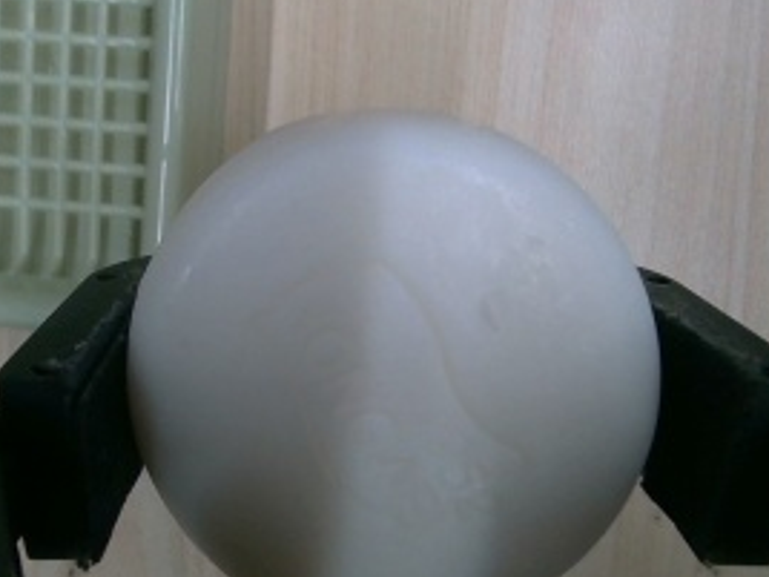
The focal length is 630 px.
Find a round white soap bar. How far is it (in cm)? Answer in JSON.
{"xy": [397, 377], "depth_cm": 6.7}
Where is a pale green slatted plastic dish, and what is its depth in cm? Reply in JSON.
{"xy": [15, 41], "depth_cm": 14.7}
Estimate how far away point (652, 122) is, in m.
0.155
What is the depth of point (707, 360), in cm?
7.2
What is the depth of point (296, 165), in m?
0.068
